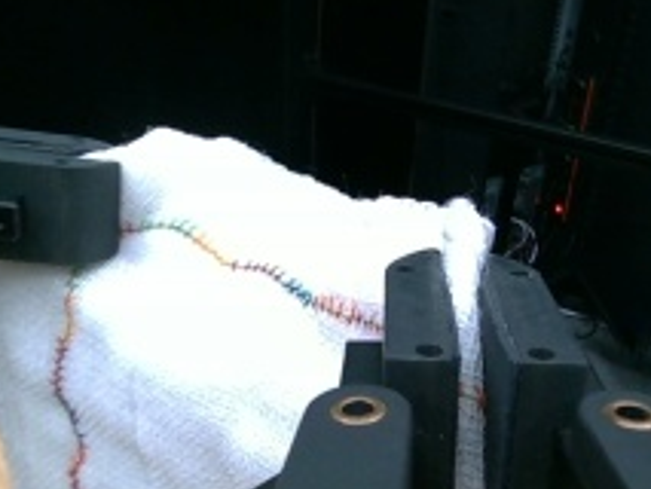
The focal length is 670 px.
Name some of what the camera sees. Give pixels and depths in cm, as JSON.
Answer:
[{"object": "towel", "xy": [215, 334], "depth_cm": 13.0}]

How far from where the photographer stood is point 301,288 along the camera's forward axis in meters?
0.127

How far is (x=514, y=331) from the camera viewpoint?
0.081 meters

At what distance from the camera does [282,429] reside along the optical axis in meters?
0.111

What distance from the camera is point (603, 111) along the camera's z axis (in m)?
1.837

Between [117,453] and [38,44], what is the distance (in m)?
1.080

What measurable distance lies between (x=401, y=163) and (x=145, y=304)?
4.629 ft

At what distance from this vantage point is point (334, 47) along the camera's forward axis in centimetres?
154.2

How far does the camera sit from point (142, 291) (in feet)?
0.494

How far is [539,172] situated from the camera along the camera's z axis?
76.64 inches

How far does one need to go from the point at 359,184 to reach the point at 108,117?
0.631m

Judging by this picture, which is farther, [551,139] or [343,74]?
[343,74]

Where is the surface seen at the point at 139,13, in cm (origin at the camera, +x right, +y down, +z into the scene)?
(-30.7, -38.4, 117.8)

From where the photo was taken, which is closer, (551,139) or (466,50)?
(551,139)

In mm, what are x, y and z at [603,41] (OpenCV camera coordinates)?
(778, -568, 1812)

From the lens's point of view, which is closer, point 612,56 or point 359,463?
point 359,463

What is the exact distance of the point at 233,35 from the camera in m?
1.320

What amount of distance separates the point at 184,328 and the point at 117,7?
113.0 cm
